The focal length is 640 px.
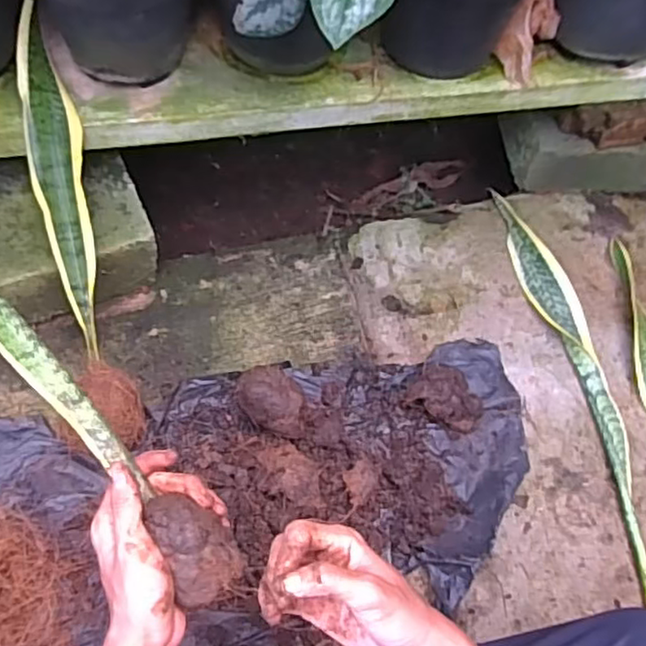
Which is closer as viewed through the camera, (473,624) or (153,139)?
(473,624)

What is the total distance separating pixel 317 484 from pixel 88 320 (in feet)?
0.93

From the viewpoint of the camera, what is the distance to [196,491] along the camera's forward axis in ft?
1.34

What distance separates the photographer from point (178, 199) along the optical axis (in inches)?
37.52

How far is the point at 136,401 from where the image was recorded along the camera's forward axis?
61.8 cm

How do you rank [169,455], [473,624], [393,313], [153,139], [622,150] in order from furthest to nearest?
[622,150]
[393,313]
[153,139]
[473,624]
[169,455]

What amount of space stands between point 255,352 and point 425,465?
0.23m

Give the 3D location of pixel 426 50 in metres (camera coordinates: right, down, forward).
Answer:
(0.109, -0.291, 0.748)

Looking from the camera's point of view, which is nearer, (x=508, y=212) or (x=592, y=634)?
(x=592, y=634)

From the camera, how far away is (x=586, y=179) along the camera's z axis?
36.16 inches

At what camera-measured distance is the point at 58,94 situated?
670mm

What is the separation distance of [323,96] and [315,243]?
0.575 feet

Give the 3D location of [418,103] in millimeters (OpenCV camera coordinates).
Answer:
(104, -241, 767)

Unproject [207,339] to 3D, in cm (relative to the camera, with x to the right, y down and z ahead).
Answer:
(-13.6, 2.2, 73.7)

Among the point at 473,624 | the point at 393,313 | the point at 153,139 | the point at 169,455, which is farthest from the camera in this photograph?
the point at 393,313

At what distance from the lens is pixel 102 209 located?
729 millimetres

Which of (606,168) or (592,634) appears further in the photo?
(606,168)

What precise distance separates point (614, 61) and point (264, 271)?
47.7 cm

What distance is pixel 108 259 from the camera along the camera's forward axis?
703 millimetres

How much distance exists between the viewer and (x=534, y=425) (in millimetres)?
737

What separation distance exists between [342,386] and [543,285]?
300 mm

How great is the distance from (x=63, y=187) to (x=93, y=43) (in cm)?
14.6

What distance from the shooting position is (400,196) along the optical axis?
3.352 ft
